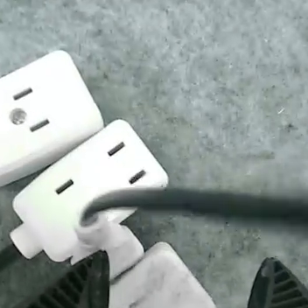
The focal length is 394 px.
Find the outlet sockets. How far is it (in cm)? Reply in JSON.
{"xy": [86, 188], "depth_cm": 13.2}
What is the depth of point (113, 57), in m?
0.156
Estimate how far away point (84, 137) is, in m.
0.134
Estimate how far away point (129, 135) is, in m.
0.135
